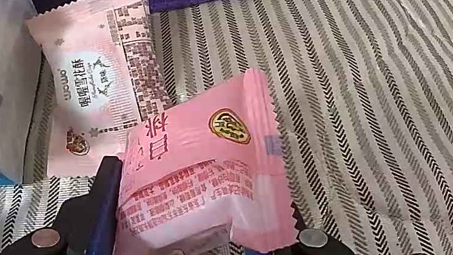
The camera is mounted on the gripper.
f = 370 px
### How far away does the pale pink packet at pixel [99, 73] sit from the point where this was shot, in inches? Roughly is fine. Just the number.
6

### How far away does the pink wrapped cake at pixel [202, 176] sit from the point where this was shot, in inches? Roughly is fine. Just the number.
3

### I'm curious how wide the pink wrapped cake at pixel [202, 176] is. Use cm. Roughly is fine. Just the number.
4

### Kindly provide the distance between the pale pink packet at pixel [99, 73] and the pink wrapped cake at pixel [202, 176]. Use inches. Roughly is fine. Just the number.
3

